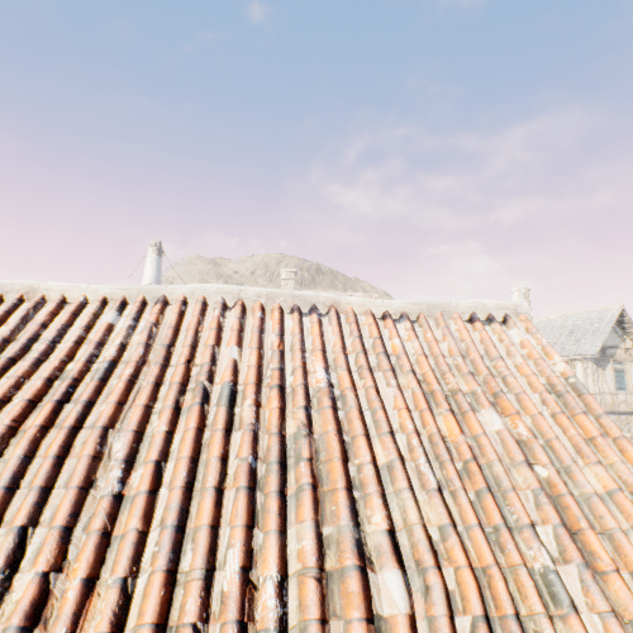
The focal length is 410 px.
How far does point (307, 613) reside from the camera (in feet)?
6.50

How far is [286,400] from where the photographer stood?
10.2 feet

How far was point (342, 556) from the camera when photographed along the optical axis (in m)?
2.21

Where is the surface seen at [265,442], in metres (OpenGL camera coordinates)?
(-0.35, -0.86, -2.79)

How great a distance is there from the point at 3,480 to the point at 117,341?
1.28m

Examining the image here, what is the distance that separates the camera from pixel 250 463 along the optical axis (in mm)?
2573

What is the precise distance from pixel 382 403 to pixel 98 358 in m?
2.30

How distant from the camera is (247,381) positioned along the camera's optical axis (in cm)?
316

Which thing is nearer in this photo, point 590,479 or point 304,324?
point 590,479

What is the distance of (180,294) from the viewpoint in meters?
3.96

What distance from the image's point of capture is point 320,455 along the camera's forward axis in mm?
2743

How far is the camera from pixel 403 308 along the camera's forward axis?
13.9ft

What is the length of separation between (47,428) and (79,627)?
1239 mm

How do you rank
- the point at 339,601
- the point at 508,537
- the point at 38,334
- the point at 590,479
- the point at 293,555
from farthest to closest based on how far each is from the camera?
1. the point at 38,334
2. the point at 590,479
3. the point at 508,537
4. the point at 293,555
5. the point at 339,601

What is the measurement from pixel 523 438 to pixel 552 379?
826 millimetres

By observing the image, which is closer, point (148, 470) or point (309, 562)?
point (309, 562)

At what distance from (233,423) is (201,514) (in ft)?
2.23

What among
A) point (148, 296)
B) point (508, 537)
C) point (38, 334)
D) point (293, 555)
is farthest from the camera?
point (148, 296)

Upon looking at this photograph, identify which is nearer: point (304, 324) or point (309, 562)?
point (309, 562)

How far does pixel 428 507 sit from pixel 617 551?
1091 millimetres

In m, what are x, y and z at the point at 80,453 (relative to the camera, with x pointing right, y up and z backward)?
(-1.48, -0.86, -2.53)

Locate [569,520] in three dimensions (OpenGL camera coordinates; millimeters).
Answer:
(1549, -1256, -2580)

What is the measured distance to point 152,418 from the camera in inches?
112
